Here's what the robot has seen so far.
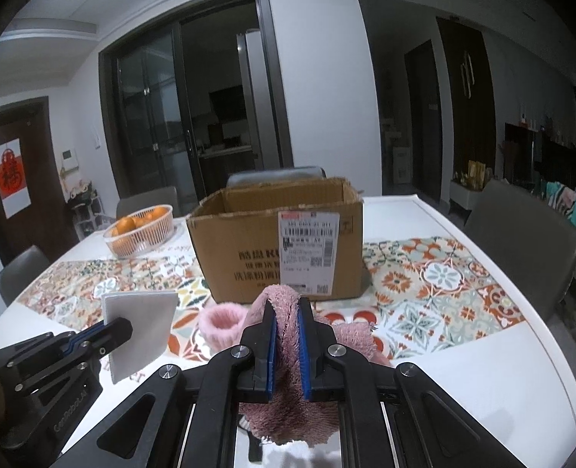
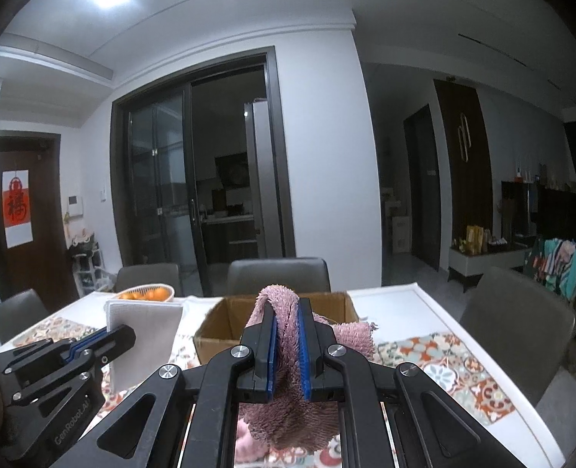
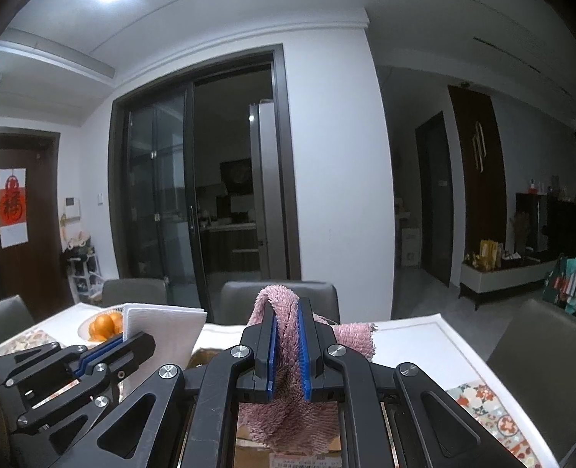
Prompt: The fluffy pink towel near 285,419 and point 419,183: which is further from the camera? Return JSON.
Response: {"answer": "point 419,183"}

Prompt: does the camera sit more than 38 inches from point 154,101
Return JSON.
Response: {"answer": true}

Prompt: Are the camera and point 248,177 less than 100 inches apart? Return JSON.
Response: {"answer": false}

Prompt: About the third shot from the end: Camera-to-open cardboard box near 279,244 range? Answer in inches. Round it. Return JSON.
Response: {"answer_in": 12}

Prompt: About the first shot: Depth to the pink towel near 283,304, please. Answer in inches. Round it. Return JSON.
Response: {"answer_in": 5}

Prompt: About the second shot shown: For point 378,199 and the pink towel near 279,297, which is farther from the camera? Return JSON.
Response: {"answer": "point 378,199"}

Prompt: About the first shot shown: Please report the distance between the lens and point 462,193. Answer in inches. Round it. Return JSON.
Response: {"answer_in": 73}

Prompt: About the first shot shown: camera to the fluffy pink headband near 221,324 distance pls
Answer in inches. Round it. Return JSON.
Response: {"answer_in": 11}

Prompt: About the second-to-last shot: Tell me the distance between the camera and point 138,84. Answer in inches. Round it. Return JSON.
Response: {"answer_in": 57}

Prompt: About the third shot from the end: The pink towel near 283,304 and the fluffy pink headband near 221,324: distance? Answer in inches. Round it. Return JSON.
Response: {"answer_in": 8}

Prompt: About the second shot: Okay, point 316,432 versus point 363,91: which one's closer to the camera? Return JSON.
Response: {"answer": "point 316,432"}

